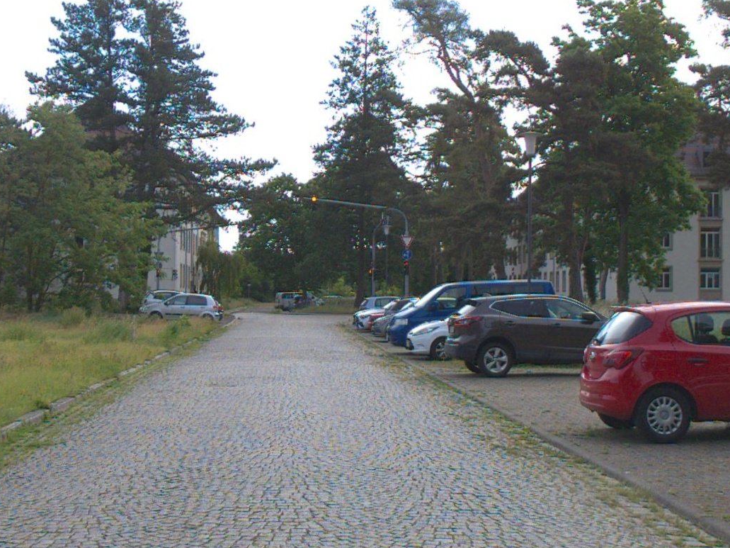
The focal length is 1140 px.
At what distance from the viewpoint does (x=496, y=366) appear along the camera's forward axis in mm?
22987

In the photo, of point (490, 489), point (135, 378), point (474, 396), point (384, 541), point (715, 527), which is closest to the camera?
point (384, 541)

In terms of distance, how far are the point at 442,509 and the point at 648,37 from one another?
2575 inches

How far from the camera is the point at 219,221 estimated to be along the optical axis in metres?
76.7

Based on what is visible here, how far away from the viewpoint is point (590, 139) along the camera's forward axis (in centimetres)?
5560

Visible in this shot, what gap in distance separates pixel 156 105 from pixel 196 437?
64.1 meters

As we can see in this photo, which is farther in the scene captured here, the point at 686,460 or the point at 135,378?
the point at 135,378

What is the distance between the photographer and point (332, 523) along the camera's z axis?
776 cm

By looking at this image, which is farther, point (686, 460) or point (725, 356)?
point (725, 356)

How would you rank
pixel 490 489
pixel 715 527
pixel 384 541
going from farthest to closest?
1. pixel 490 489
2. pixel 715 527
3. pixel 384 541

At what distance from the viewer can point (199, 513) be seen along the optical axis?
812 centimetres

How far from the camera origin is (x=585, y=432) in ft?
45.8

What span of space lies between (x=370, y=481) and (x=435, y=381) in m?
13.4

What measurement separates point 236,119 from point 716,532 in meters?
72.1

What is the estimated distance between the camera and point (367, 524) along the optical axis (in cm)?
772

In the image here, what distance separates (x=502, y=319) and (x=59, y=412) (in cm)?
1052

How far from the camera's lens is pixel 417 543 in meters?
7.25

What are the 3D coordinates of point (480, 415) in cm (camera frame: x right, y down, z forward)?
(159, 187, 1597)

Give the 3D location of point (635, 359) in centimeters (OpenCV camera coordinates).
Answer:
(291, 87, 1263)

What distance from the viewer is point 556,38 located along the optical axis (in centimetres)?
6947

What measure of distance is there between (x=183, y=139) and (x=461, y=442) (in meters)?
66.7

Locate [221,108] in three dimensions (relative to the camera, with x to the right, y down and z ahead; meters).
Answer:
(-9.84, -10.90, 78.36)
